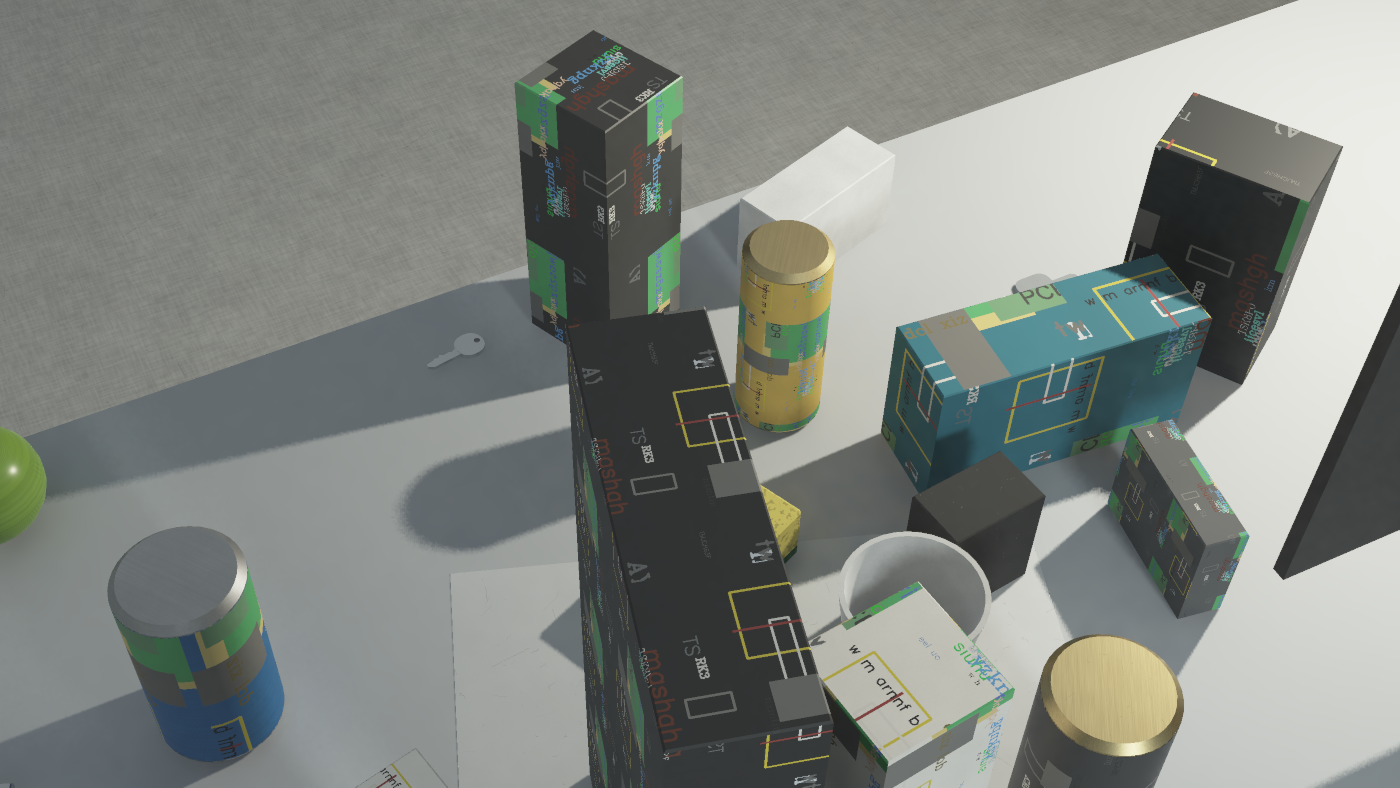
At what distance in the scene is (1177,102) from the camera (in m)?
1.29

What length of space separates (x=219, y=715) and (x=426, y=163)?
4.714 feet

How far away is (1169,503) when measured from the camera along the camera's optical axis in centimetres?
94.9

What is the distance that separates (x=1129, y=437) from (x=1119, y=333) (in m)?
0.06

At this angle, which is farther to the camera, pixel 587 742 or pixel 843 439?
pixel 843 439

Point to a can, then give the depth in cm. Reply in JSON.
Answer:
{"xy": [783, 324], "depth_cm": 98.4}

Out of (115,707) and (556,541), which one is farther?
(556,541)

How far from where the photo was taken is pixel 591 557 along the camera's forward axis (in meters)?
0.69

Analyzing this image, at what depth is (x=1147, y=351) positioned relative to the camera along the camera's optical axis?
999mm

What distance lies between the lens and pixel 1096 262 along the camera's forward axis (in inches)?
45.94

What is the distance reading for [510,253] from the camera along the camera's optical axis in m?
2.11

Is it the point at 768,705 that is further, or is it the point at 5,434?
the point at 5,434

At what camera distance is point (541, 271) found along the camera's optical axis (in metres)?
1.07

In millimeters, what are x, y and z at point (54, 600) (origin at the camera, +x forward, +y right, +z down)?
(963, -361, 116)

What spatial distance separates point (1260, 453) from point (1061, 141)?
12.10 inches

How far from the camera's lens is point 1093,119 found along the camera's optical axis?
1.27 m

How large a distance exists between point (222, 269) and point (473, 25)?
22.27 inches

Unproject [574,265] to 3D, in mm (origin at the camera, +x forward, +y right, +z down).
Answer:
(1043, -76, -78)
